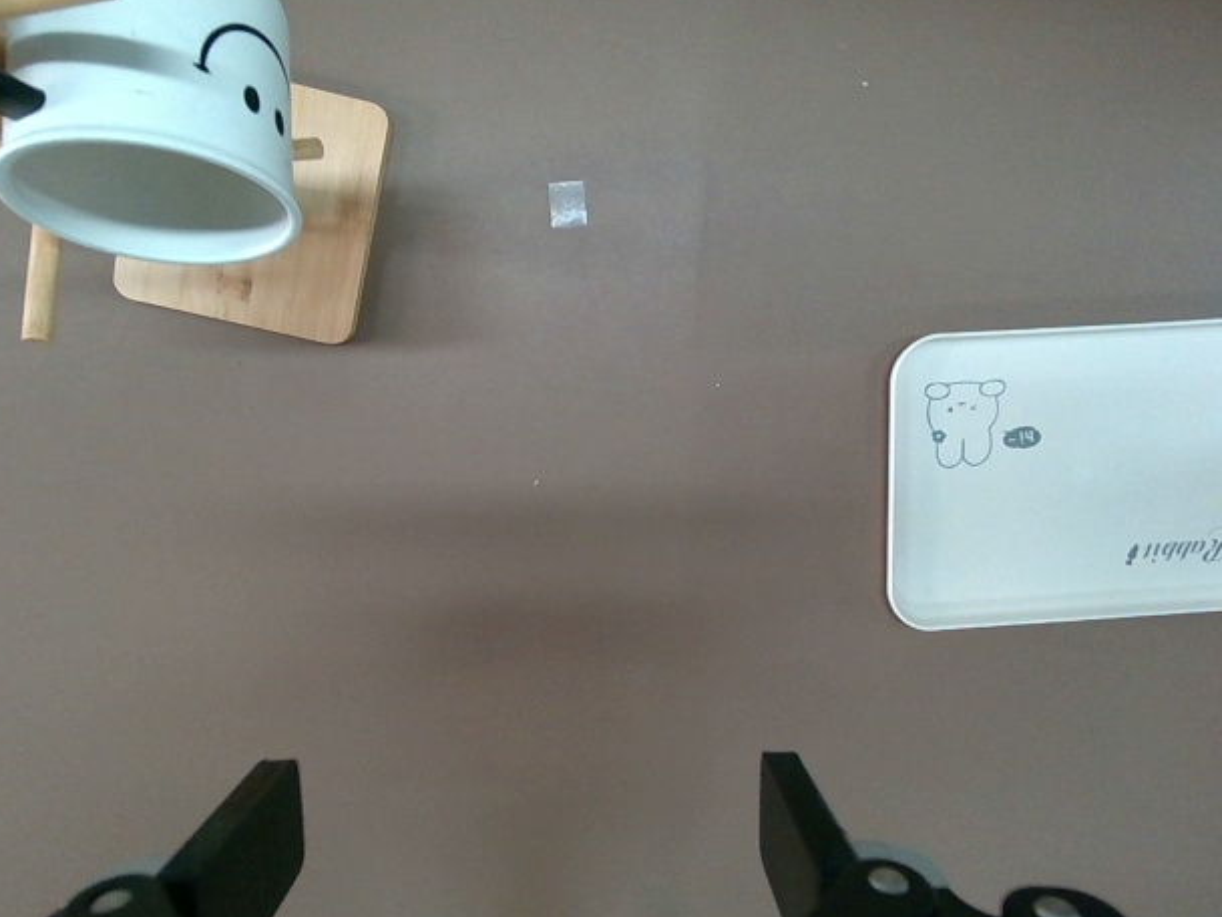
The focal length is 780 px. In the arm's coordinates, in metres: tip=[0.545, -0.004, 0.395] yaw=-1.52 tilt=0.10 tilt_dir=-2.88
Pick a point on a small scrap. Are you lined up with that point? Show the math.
Small scrap: pixel (569, 208)
Spot straight below the gripper: (558, 462)
Gap right in the image ≈ 0.011 m
Gap up in the image ≈ 0.175 m
Image right, in the arm's axes = (cos(yaw), sin(yaw)) = (cos(-1.52), sin(-1.52)) = (0.051, -0.999)
Image up, in the arm's axes = (-sin(yaw), cos(yaw)) = (0.999, 0.051)
Move = gap right × image right + gap up × image up = 0.011 × (0.051, -0.999) + 0.175 × (0.999, 0.051) = (0.175, -0.002) m
Goal = tip + move = (0.545, -0.004) + (0.175, -0.002) = (0.720, -0.006) m
Length of the move = √(0.175² + (-0.002)²) = 0.175 m
Lined up (within 0.02 m)? 0.175 ≥ 0.02, so no
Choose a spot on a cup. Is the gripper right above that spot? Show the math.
Cup: pixel (159, 129)
Spot straight below the gripper: (558, 462)
Gap right in the image ≈ -0.114 m
Gap up in the image ≈ 0.155 m
Image right, in the arm's axes = (cos(yaw), sin(yaw)) = (cos(-1.52), sin(-1.52)) = (0.051, -0.999)
Image up, in the arm's axes = (-sin(yaw), cos(yaw)) = (0.999, 0.051)
Move = gap right × image right + gap up × image up = -0.114 × (0.051, -0.999) + 0.155 × (0.999, 0.051) = (0.149, 0.122) m
Goal = tip + move = (0.545, -0.004) + (0.149, 0.122) = (0.694, 0.118) m
Length of the move = √(0.149² + 0.122²) = 0.193 m
Lined up (within 0.02 m)? 0.193 ≥ 0.02, so no
